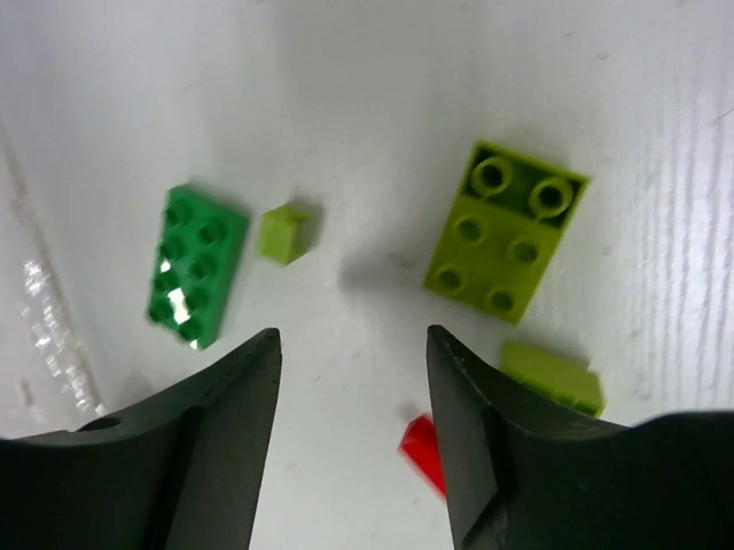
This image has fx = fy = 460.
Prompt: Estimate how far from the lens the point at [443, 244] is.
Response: About 13.4 cm

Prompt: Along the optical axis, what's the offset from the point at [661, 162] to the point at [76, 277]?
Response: About 9.4 cm

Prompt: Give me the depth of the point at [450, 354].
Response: About 11.4 cm

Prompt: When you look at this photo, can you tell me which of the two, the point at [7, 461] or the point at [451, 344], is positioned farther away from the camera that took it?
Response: The point at [451, 344]

